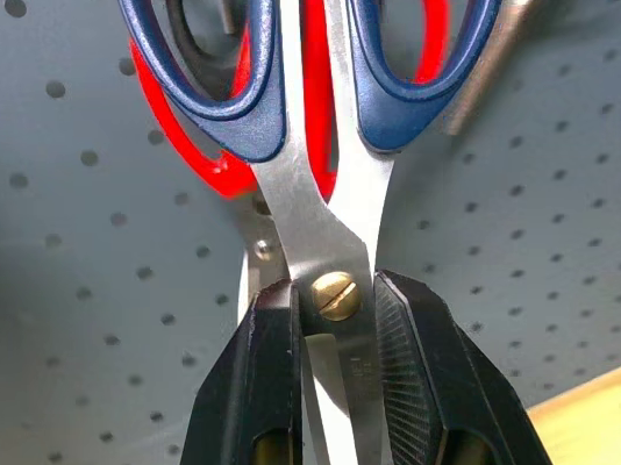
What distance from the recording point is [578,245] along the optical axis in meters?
0.251

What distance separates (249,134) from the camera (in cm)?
8.4

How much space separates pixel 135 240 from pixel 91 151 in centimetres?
3.9

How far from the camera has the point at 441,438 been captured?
6.2 cm

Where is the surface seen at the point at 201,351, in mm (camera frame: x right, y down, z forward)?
(-53, 58, 218)

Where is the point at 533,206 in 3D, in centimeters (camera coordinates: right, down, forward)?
(11.0, -1.3, 22.9)

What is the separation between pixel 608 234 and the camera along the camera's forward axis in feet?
0.832

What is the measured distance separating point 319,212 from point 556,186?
0.597ft

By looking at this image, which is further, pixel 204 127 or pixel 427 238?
pixel 427 238

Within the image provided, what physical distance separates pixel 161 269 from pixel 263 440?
148 mm

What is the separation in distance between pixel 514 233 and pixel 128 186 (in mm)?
184

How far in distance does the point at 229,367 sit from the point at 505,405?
1.61 inches

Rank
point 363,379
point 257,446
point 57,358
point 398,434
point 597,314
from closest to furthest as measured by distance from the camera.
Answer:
1. point 257,446
2. point 398,434
3. point 363,379
4. point 57,358
5. point 597,314

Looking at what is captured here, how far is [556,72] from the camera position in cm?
20.2

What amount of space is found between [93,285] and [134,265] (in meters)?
0.019

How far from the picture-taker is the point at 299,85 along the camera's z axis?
0.276 feet

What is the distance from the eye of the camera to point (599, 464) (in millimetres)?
254

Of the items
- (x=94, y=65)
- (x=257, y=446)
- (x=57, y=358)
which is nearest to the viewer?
(x=257, y=446)

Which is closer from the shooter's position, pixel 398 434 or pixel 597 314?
pixel 398 434

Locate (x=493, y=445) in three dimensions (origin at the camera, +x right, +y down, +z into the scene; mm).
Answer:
(24, 28, 59)

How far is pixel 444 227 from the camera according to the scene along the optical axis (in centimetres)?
21.8

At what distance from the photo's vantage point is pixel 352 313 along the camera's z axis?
9.8 centimetres

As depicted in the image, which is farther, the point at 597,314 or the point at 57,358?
the point at 597,314
